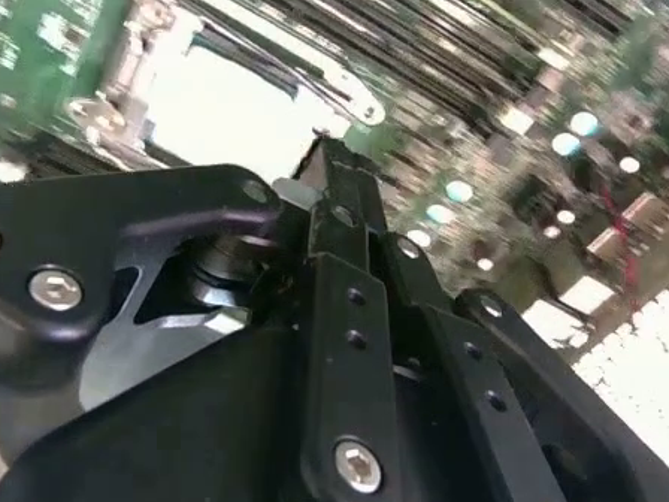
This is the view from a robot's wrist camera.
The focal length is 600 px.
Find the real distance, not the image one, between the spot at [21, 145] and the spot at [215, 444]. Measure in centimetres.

Approximately 18.8cm.

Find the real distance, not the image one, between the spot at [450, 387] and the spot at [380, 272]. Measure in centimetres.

Approximately 3.6cm.

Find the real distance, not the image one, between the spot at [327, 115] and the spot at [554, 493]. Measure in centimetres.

Approximately 16.3cm.

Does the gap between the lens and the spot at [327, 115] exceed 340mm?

No.

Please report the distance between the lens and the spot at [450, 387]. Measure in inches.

Approximately 3.4in.

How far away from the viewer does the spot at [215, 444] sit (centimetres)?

Approximately 6.6cm.

